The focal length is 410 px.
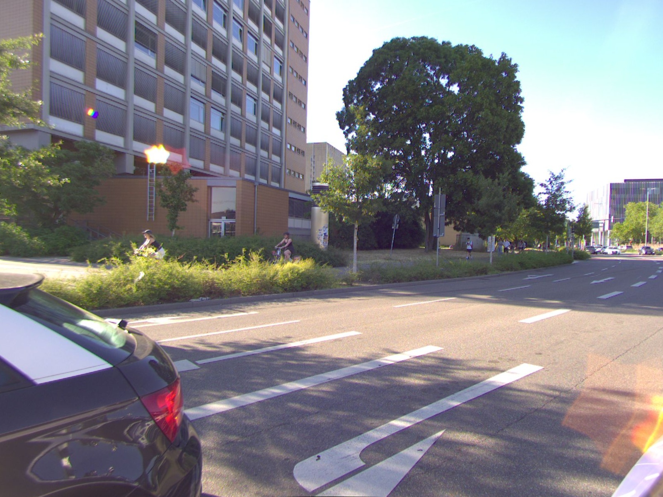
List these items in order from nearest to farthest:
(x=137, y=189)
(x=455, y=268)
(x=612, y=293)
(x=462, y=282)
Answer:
(x=612, y=293)
(x=462, y=282)
(x=455, y=268)
(x=137, y=189)

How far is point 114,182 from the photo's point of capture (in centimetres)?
2869

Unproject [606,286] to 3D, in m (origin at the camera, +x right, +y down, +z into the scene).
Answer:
(10.25, 1.36, 15.29)

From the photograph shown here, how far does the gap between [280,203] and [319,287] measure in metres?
19.1

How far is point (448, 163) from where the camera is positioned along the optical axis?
108ft

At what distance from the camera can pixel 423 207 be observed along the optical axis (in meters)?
33.9

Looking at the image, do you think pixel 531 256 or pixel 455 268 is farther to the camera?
pixel 531 256

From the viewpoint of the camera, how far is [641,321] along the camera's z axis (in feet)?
26.6

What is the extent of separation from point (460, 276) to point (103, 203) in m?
21.0

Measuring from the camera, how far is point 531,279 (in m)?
18.4

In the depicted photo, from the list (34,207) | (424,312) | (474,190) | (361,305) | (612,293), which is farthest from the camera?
(474,190)

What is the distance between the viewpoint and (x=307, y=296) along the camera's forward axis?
11692mm

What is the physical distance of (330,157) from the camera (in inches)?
566

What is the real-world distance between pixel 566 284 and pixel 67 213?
27.9 m

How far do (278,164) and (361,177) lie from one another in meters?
45.4

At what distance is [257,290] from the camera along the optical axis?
11634 millimetres

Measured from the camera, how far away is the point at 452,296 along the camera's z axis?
12.1 metres

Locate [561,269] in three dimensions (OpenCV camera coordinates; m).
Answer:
(14.04, 1.25, 25.05)

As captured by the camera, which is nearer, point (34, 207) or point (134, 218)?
point (34, 207)

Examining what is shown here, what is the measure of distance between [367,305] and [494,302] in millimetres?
3498

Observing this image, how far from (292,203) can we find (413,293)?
2240 cm

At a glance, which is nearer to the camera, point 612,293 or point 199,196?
point 612,293

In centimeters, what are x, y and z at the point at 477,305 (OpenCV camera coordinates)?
(362, 136, 1018)
